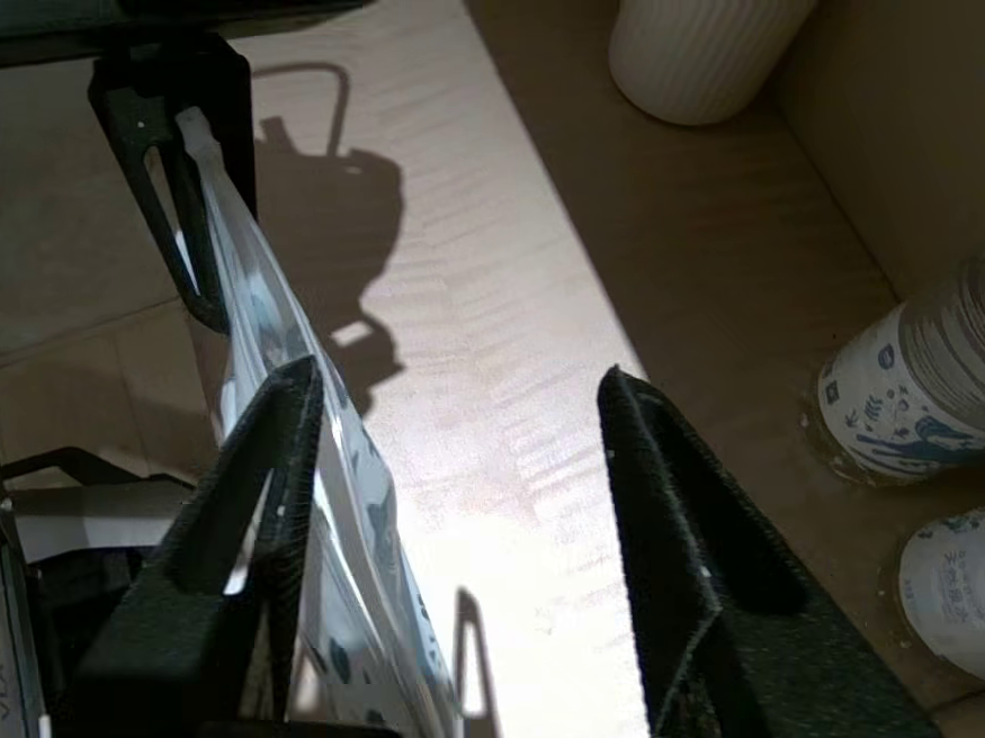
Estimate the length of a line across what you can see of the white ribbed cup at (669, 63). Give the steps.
Actual size ~ 8.7 cm
Edge pixels: (609, 63), (777, 63)
Size in the image = 777 - 609 = 168 px
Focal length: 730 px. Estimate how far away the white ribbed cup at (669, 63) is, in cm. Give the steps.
Depth = focal length * actual size / size in the image = 730 * 8.7 / 168 = 37.8 cm
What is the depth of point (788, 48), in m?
0.403
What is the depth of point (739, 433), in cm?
35.0
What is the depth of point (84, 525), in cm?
81.1
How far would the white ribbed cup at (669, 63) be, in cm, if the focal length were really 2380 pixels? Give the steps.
Depth = focal length * actual size / size in the image = 2380 * 8.7 / 168 = 123.2 cm
